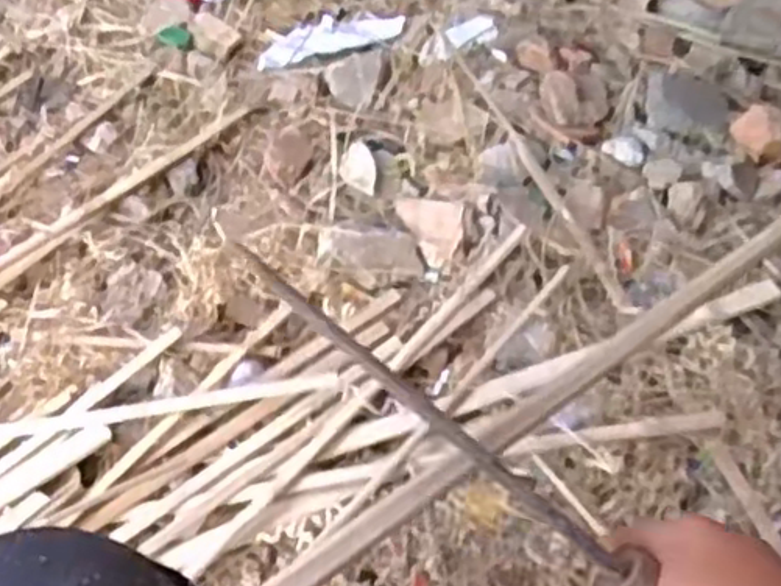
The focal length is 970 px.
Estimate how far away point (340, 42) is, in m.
1.258
